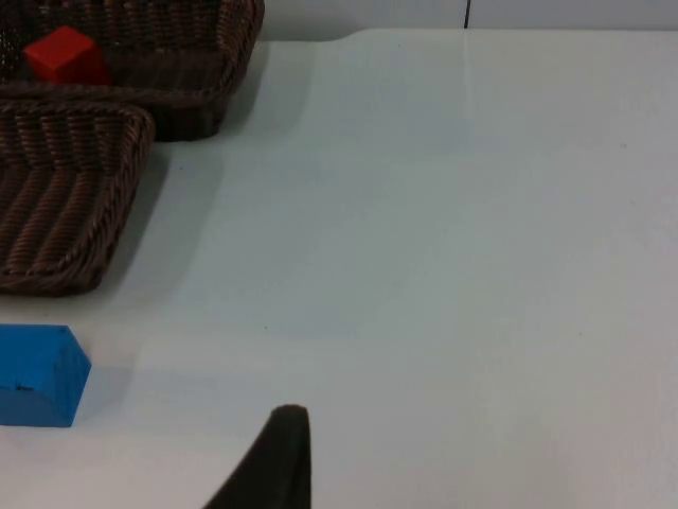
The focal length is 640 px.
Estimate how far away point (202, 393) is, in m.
0.442
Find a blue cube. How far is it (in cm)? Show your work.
Location: (46, 366)
Opposite edges: (45, 326), (45, 426)
Span in the image = 426 − 326 = 100 px
Physical span ≈ 6.6 cm
Depth = focal length × physical span / span in the image = 640 × 6.6 / 100 = 42.2 cm
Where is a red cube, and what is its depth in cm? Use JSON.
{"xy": [65, 57], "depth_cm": 59.2}
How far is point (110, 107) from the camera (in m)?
0.543
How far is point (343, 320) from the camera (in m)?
0.476
